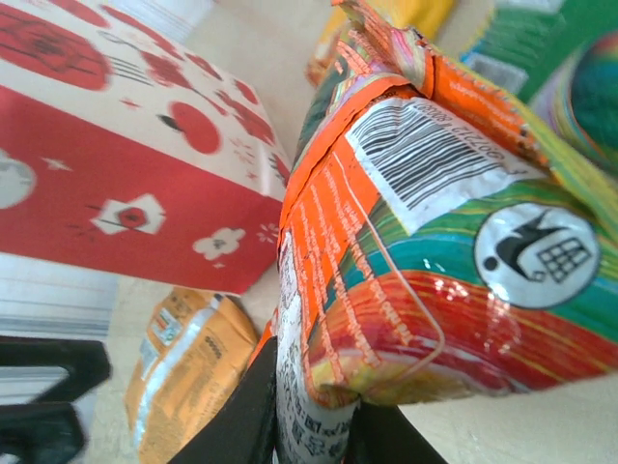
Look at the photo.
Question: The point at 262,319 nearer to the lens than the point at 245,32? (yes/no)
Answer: yes

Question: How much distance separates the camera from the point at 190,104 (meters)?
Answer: It's 0.252 metres away.

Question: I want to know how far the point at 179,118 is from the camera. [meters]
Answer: 0.233 metres, roughly.

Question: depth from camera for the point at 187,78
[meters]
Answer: Looks like 0.282 metres.

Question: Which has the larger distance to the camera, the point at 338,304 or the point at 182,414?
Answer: The point at 182,414 is further.

